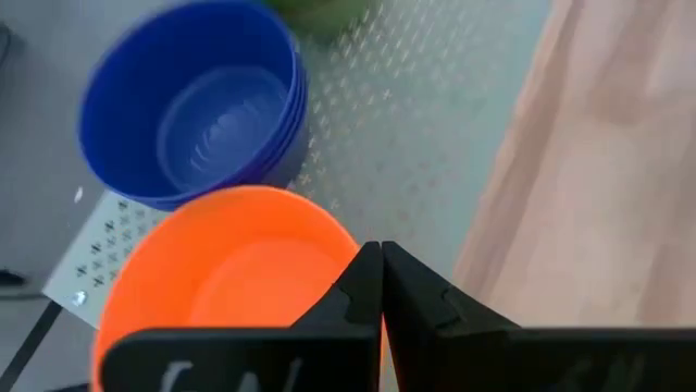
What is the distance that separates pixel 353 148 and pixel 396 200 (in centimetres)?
7.5

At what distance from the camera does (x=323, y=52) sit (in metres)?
0.425

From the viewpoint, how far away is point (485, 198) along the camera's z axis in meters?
0.335

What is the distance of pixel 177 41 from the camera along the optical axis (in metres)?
0.226

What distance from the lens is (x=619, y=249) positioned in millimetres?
300

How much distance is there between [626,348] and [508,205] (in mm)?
318

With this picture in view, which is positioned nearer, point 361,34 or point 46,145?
point 361,34

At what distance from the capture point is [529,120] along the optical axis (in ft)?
1.147

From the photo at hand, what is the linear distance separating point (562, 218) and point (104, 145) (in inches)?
13.96

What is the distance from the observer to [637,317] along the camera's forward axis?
0.928ft

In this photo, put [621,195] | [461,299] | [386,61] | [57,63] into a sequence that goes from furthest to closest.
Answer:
[57,63] > [386,61] > [621,195] > [461,299]

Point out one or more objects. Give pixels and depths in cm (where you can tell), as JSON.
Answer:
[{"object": "mint-green perforated metal stand", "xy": [436, 120], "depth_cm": 37.0}, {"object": "round orange mini bowl", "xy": [235, 271]}]

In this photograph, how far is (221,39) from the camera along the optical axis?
0.228m

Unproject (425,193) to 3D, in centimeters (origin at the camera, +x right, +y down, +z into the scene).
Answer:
(7.4, -0.7, 34.8)

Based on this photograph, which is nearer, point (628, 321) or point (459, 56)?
point (628, 321)

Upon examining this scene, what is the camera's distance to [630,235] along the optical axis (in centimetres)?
30.1

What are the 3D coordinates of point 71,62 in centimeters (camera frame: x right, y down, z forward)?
(-41.0, -20.1, 51.1)

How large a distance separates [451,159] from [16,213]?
0.537 metres
